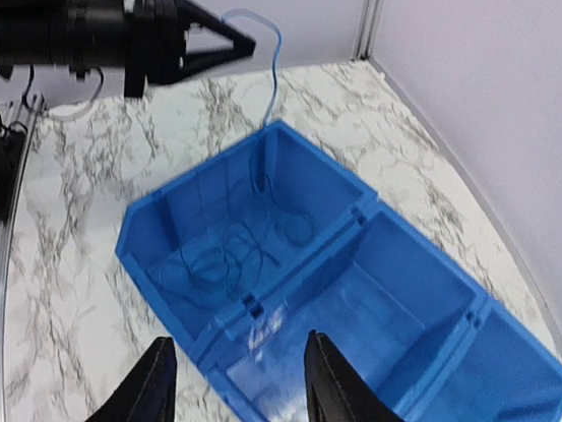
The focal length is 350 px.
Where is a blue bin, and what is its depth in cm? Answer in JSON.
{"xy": [216, 238], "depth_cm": 43.0}
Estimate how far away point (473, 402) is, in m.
0.28
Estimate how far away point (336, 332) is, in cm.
35.4
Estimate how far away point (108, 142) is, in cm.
55.1
